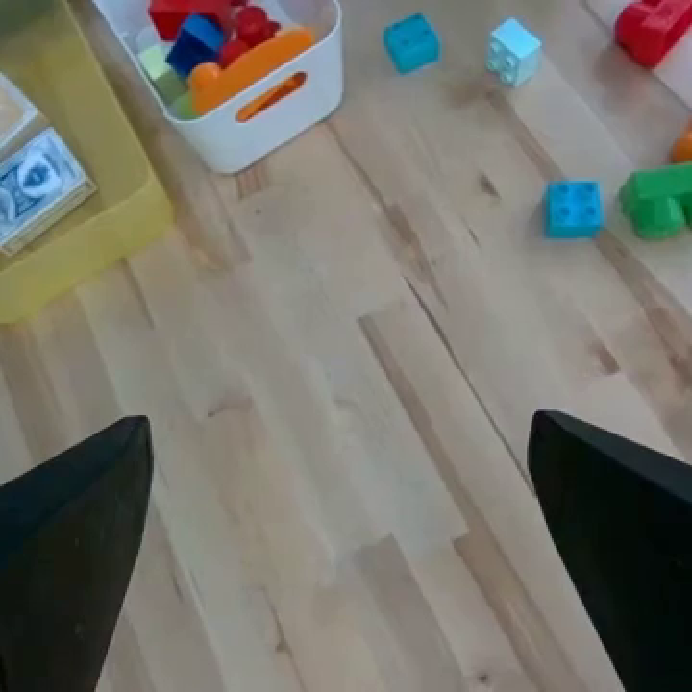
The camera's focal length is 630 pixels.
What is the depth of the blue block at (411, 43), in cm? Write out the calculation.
Actual size ~ 3.6 cm
Endpoints: (389, 55), (434, 32)
Size in pixels = sqrt((434 - 389)**2 + (55 - 32)**2) = 51 px
Distance from the camera = focal length * actual size / size in pixels = 630 * 3.6 / 51 = 44.5 cm
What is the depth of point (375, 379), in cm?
41.9
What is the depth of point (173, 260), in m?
0.477
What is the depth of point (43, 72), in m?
0.552
